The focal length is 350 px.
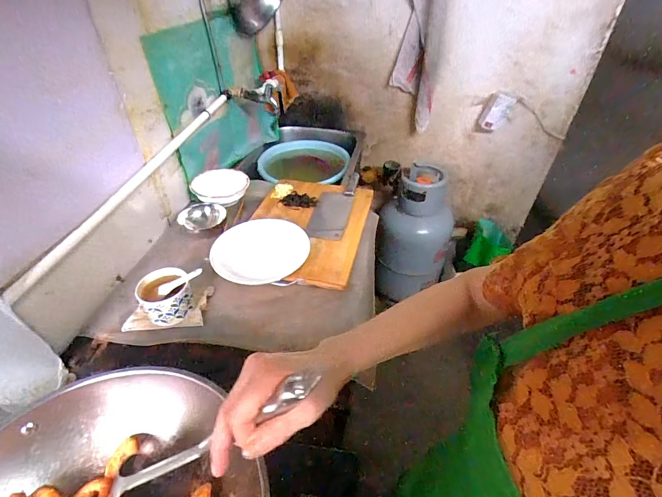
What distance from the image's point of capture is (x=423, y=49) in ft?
4.204

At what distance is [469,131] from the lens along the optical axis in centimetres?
139.4

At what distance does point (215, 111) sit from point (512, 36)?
1043 mm

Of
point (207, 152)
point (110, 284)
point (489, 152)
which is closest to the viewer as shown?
point (110, 284)

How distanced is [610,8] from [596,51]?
123 millimetres

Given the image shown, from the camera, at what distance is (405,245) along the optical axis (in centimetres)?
145.8

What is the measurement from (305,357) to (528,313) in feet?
0.624

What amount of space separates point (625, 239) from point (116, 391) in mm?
542

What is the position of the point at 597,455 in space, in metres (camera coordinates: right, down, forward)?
(0.132, 0.102, 0.172)

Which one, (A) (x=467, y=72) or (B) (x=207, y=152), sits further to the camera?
(A) (x=467, y=72)

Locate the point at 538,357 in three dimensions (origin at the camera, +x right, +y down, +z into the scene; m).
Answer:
(0.129, 0.068, 0.216)

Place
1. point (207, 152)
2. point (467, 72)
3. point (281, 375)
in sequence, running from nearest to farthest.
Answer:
point (281, 375) < point (207, 152) < point (467, 72)

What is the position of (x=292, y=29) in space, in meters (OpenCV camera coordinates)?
(-0.146, -0.835, 1.322)

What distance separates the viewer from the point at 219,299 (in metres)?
0.693

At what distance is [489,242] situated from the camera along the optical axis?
5.363 feet

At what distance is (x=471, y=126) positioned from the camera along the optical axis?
138.2 cm

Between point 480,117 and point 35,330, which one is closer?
point 35,330

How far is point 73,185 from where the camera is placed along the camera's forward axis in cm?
64.8

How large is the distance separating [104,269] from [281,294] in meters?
0.364

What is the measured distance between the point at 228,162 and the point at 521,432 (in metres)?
1.116

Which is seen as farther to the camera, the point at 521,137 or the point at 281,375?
the point at 521,137

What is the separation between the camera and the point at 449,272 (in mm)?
1582

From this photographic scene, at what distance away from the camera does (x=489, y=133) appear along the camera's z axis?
1394mm
